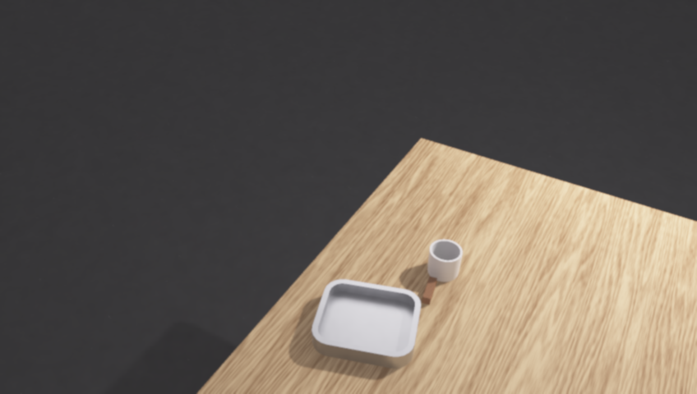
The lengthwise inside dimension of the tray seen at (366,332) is 13.9 cm.
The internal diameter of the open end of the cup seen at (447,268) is 4.9 cm.
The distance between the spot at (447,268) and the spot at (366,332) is 18.3 cm.
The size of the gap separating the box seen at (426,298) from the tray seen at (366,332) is 1.4 cm.
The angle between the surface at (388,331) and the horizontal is 0 degrees.
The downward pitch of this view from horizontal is 38 degrees.
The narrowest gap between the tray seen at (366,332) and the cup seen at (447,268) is 7.2 cm.
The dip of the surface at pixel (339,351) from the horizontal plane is 90 degrees.
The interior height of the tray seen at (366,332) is 1.9 cm.
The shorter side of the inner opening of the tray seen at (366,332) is 11.8 cm.
